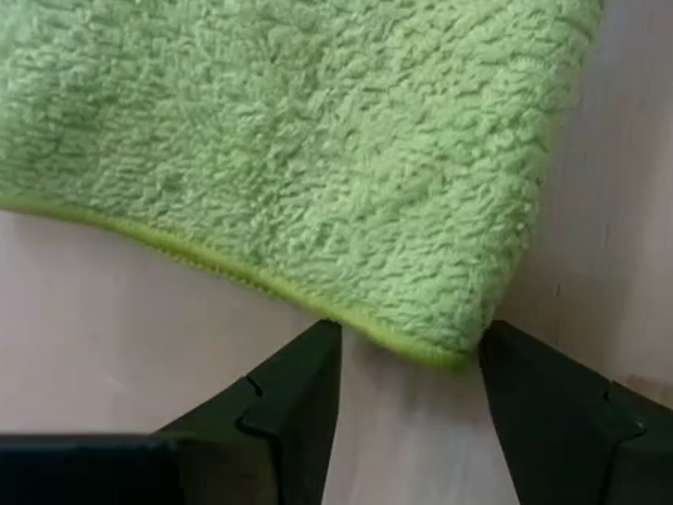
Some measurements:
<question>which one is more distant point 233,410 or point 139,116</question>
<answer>point 139,116</answer>
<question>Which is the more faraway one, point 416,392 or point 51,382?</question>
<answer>point 51,382</answer>
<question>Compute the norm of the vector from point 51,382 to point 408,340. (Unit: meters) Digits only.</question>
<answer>0.091</answer>
